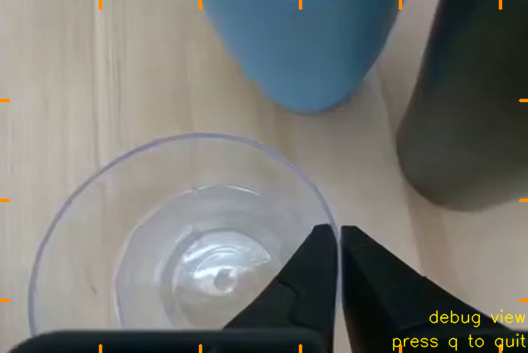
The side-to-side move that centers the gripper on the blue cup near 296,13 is 0.012 metres left.
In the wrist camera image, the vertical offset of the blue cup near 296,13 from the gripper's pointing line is 0.056 metres up.
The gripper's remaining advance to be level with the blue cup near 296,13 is 0.019 metres.
